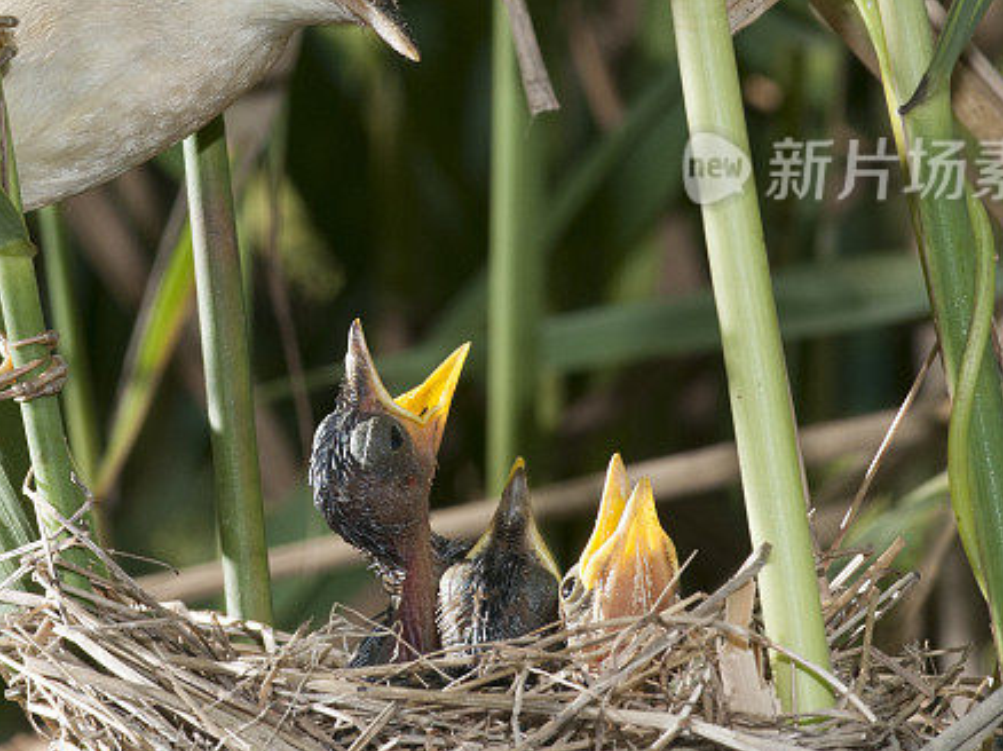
Give me the range from the camera to the adult bird seen at [79, 44]. I need it in mm.
320 mm

What's the depth of the baby bird seen at [388, 481] in this frame (mm)?
316 mm

